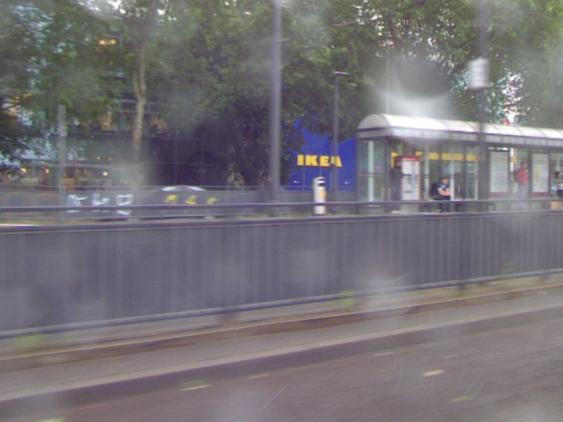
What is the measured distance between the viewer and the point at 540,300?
6.85 metres

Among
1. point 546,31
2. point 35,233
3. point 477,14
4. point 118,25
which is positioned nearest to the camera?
point 477,14

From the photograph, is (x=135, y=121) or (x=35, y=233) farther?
(x=135, y=121)

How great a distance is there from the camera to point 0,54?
37.7 m

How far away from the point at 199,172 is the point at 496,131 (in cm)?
3915

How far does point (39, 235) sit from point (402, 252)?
31.5ft

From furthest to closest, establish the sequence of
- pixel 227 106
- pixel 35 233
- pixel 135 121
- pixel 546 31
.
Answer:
1. pixel 227 106
2. pixel 546 31
3. pixel 135 121
4. pixel 35 233

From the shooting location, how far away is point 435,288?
6.71m

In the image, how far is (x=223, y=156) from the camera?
4968 cm

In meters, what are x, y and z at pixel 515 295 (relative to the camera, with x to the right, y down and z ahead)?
(2.53, 0.87, 7.10)

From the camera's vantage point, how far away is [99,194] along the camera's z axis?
17.7 meters

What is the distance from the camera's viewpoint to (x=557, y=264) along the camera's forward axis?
7.91m

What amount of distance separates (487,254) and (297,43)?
2575cm

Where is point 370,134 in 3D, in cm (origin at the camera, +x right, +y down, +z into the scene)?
(315, -263, 2299)

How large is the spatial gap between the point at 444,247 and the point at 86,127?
40.0 meters

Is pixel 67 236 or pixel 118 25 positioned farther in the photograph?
pixel 118 25

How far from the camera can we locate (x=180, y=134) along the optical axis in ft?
193

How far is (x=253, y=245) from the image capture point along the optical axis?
549 centimetres

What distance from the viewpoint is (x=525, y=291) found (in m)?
7.19

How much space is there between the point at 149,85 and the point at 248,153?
49.8ft

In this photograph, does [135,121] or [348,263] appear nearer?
[348,263]

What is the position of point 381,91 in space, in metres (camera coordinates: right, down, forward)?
(5.71, -6.56, 36.68)

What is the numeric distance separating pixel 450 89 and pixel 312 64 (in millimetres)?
15394
